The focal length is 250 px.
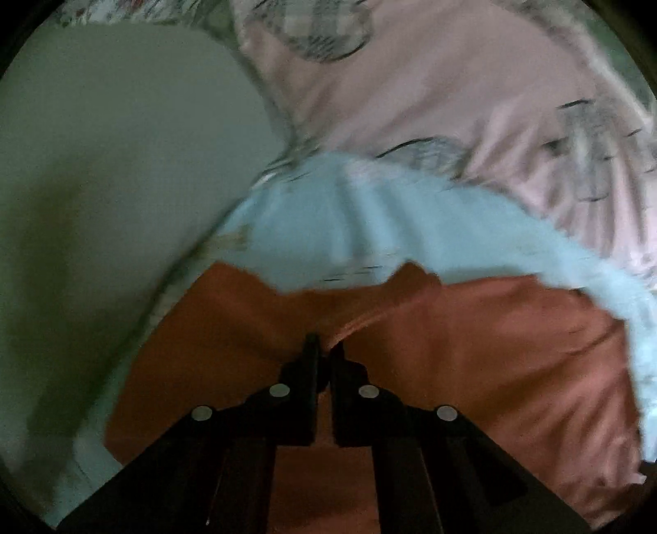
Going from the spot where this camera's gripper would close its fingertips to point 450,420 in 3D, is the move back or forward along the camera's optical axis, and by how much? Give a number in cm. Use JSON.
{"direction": "back", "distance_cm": 6.9}

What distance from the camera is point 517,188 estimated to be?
31.5cm

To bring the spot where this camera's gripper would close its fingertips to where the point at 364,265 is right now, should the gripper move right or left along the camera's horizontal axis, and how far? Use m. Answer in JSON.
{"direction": "right", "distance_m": 0.041}

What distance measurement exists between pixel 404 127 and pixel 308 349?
1.152 ft

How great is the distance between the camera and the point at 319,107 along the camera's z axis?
33.1 centimetres

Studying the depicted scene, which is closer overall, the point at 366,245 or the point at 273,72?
the point at 366,245

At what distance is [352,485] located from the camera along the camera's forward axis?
0.102 m

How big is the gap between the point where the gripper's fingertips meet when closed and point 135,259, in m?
0.154

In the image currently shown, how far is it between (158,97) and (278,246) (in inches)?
8.01

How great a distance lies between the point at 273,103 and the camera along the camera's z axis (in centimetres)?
30.5

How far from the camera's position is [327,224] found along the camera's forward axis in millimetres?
279

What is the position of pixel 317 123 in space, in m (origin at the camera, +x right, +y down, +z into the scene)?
(-0.010, -0.241, 0.350)

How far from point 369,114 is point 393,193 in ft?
0.427

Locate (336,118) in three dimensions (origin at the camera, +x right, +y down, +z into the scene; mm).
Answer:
(20, -242, 336)

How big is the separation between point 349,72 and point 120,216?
0.342 metres

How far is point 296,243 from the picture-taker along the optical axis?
10.31 inches

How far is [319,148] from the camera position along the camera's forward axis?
0.377 meters

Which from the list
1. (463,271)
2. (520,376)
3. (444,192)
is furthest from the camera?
(444,192)

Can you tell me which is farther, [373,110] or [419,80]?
[373,110]

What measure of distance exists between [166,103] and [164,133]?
0.038 meters

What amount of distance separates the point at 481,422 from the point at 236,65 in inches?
19.14

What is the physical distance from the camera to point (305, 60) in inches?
11.02

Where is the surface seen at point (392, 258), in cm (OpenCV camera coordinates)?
(7.2, -1.8, 25.6)

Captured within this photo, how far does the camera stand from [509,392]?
155 millimetres

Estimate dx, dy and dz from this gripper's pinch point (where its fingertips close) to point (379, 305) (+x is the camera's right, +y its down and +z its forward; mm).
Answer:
(35, -16, 22)

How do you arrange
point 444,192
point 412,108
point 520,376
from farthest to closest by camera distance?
point 444,192, point 412,108, point 520,376

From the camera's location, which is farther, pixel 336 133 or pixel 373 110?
pixel 336 133
